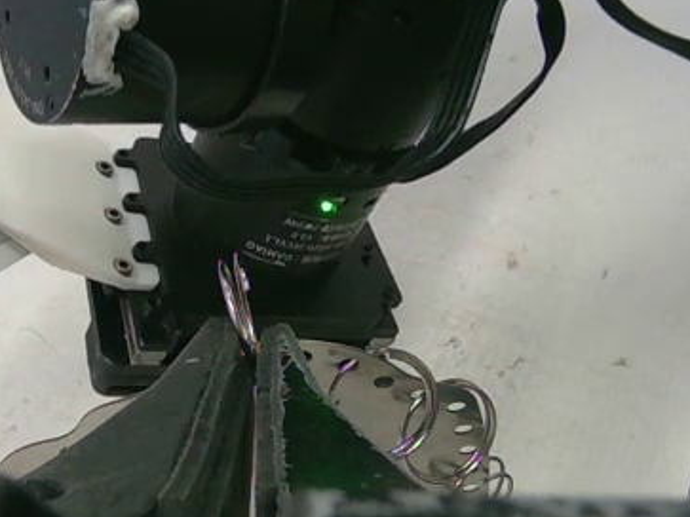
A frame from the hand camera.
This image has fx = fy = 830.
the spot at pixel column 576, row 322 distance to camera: 15.0 in
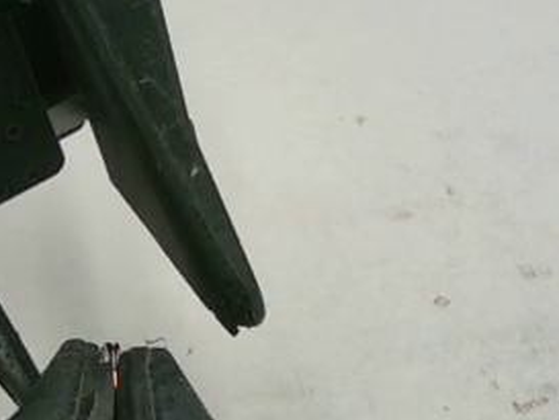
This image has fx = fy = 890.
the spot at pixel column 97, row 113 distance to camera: 8.0 in
